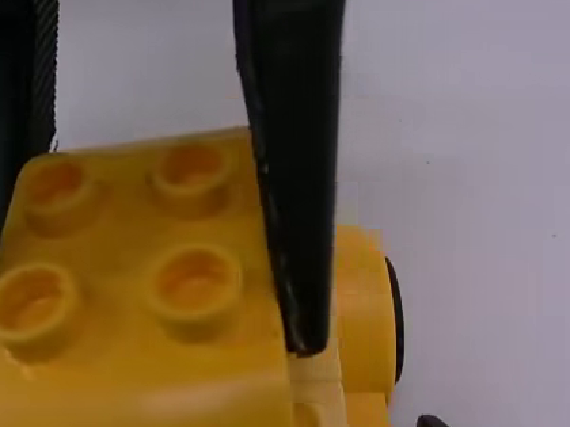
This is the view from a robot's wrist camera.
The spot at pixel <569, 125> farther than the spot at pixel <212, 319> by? Roughly 0.115 meters farther from the camera.
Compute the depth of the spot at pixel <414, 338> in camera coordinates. That's 0.120 meters.
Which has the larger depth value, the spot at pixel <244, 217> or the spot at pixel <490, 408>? I'd go with the spot at pixel <490, 408>.
